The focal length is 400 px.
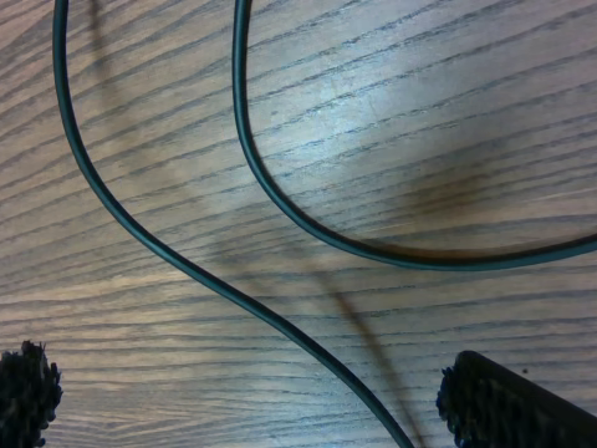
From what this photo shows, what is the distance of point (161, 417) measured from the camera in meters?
0.186

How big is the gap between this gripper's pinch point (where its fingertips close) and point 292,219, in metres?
0.070

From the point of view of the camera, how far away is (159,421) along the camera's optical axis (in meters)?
0.187

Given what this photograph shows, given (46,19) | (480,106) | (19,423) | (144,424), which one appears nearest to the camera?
(19,423)

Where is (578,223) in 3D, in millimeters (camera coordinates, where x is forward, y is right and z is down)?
(140, 91, 0)

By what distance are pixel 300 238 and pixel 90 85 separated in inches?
4.32

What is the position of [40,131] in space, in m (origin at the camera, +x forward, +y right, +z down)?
(0.171, -0.117, -0.042)

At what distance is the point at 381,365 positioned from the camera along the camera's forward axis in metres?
0.162

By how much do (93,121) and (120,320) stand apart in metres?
0.091

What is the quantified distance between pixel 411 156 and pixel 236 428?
138mm

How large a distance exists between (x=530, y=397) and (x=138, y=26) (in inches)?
6.72

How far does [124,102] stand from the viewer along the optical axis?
16.1cm

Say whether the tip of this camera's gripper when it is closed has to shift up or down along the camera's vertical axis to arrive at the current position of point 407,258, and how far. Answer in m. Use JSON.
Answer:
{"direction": "up", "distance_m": 0.022}

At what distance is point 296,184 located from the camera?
155mm

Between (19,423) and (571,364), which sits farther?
(571,364)

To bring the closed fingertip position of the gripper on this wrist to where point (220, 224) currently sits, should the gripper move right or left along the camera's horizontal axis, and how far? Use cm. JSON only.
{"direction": "left", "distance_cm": 2.2}

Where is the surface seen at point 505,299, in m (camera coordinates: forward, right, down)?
(0.149, 0.072, 0.026)

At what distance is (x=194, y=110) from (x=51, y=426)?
0.183m

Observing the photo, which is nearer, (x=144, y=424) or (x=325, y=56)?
(x=325, y=56)

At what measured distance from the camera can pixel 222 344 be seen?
173 millimetres

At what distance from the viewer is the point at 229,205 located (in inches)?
6.34

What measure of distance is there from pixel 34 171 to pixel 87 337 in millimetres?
83

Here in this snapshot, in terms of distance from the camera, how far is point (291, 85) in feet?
0.487

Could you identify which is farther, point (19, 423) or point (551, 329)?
point (551, 329)

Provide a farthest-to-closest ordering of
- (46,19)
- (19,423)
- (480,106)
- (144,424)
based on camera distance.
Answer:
(144,424)
(46,19)
(480,106)
(19,423)

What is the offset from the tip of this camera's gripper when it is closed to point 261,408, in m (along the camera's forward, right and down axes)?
(0.081, -0.006, 0.046)

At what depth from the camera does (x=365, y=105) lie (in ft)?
0.476
